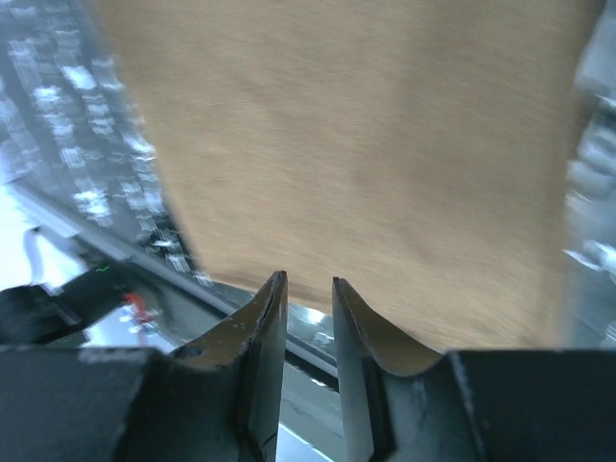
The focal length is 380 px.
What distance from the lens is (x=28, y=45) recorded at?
339mm

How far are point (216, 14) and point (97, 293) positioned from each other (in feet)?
1.268

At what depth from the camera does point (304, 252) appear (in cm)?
24.1

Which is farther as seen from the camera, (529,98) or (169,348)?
(169,348)

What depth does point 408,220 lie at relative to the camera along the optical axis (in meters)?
0.187

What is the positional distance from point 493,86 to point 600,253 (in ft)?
0.249

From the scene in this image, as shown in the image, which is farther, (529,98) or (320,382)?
(320,382)

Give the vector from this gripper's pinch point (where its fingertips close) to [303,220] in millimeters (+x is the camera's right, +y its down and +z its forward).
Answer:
(-3, -28, 78)

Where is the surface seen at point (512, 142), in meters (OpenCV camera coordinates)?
(0.076, -0.035, 0.141)

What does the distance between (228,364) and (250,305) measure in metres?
0.045

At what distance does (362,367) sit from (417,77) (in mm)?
124

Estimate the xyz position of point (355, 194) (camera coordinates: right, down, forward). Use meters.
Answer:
(0.023, -0.021, 0.197)

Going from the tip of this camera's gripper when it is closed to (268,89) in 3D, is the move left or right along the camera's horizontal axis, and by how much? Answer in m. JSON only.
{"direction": "left", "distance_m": 0.021}

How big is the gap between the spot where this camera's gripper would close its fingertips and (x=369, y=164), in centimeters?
7.0

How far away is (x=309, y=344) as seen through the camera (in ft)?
1.002

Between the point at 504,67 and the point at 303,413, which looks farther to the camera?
the point at 303,413

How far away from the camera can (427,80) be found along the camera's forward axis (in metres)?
0.149

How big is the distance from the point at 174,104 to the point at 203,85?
0.104ft

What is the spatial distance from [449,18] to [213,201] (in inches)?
7.27

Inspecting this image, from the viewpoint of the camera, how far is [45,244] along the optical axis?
0.695 m

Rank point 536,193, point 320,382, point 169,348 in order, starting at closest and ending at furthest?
point 536,193 → point 320,382 → point 169,348

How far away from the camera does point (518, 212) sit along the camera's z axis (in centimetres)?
15.3

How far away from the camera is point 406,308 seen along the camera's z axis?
0.219 m

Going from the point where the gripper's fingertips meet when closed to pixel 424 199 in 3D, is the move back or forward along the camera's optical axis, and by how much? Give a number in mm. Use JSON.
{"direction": "forward", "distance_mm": 27}

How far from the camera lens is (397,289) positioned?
0.706ft

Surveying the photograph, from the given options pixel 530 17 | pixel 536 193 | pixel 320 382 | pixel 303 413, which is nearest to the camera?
pixel 530 17

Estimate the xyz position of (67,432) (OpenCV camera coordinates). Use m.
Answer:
(-0.019, 0.016, 0.029)
